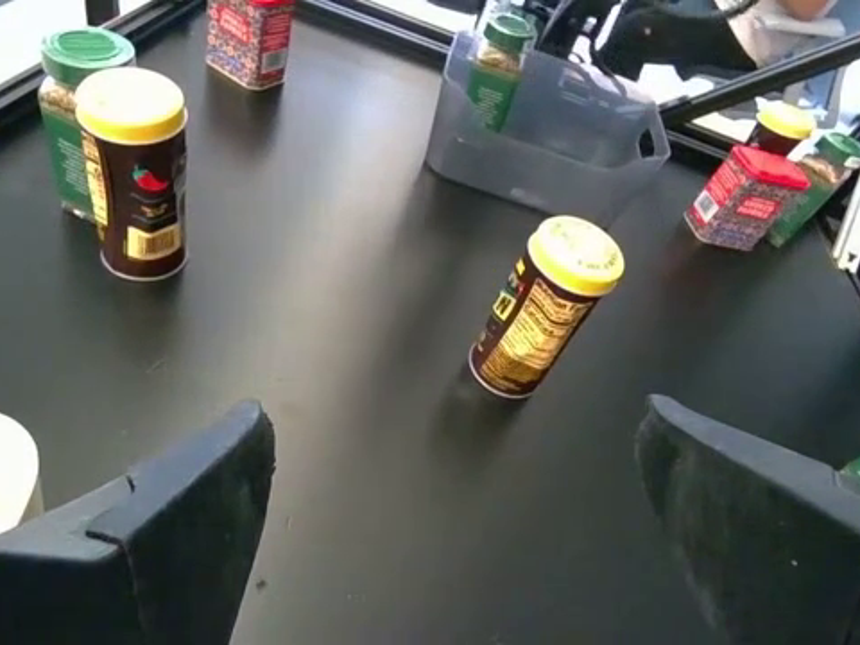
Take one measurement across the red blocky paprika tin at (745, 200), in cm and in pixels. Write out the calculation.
Actual span ≈ 8.2 cm
Edge pixels: (715, 172), (770, 223)
Span in the image = √((770 - 715)² + (223 - 172)²) = 75 px
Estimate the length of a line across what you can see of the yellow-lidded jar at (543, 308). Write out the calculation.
Actual span ≈ 5.0 cm
Edge pixels: (507, 280), (574, 332)
Span in the image = √((574 - 507)² + (332 - 280)²) = 85 px
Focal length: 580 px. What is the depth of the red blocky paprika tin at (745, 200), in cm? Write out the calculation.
Distance = focal length × actual span / span in the image = 580 × 8.2 / 75 = 63.4 cm
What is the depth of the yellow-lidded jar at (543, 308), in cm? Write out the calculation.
Distance = focal length × actual span / span in the image = 580 × 5.0 / 85 = 34.1 cm
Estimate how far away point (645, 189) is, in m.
0.710
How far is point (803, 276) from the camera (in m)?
0.654
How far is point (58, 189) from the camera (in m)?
0.423
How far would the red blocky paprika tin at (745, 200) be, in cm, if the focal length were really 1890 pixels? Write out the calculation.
Distance = focal length × actual span / span in the image = 1890 × 8.2 / 75 = 206.6 cm
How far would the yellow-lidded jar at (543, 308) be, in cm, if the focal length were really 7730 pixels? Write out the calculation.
Distance = focal length × actual span / span in the image = 7730 × 5.0 / 85 = 454.7 cm
